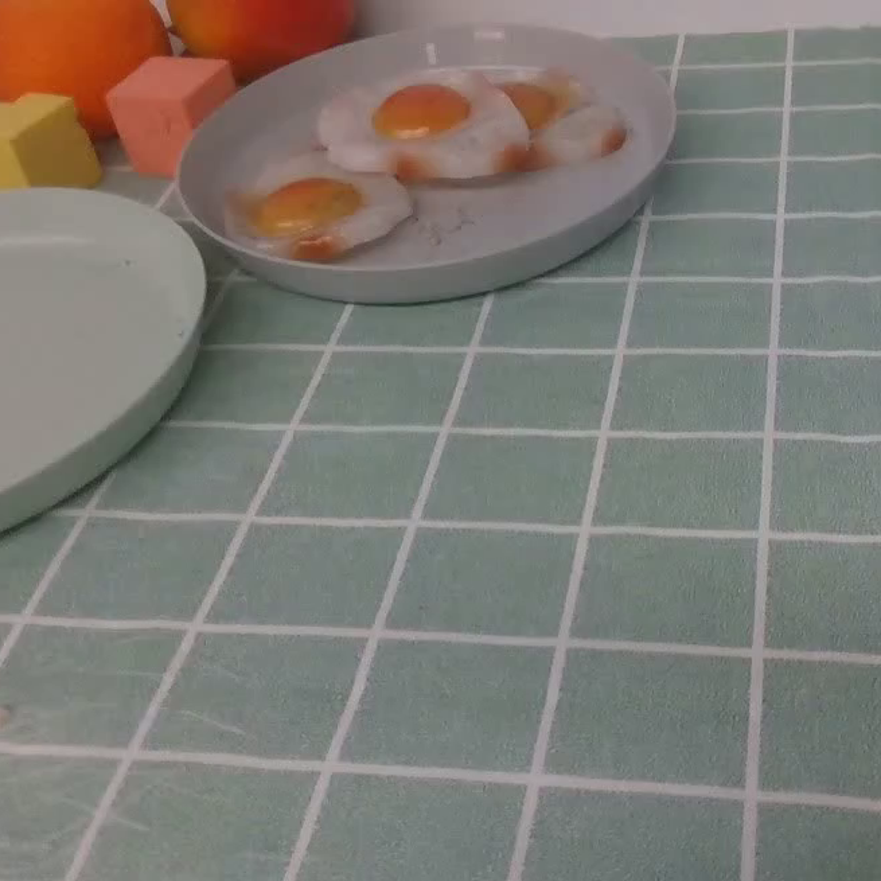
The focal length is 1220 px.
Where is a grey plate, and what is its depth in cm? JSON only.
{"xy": [494, 233], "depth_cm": 43.5}
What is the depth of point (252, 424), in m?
0.37
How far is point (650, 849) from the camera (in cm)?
25.8
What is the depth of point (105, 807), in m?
0.28
